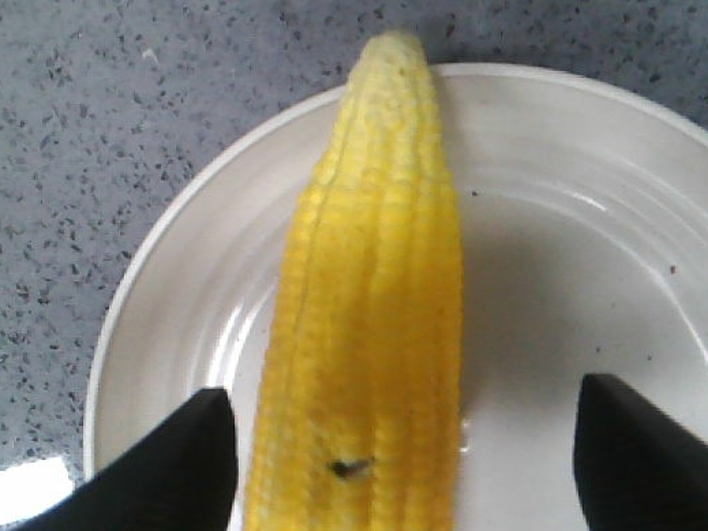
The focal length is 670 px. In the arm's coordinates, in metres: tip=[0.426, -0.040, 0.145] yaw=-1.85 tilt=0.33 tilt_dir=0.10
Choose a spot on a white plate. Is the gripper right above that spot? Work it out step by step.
White plate: at (633, 253)
Spot straight below the gripper: (414, 399)
Error right in the picture: about 0.052 m
Error up in the picture: about 0.028 m
Picture right, in the arm's axes = (cos(yaw), sin(yaw)) = (cos(-1.85), sin(-1.85)) = (-0.276, -0.961)
Picture up, in the arm's axes = (-sin(yaw), cos(yaw)) = (0.961, -0.276)
Move = error right * picture right + error up * picture up = 0.052 * (-0.276, -0.961) + 0.028 * (0.961, -0.276) = (0.013, -0.058) m
New position = tip + move = (0.426, -0.040) + (0.013, -0.058) = (0.439, -0.098) m
Distance to move = sqrt(0.013^2 + (-0.058)^2) = 0.059 m
Lined up (within 0.02 m)? 0.059 >= 0.02, so no
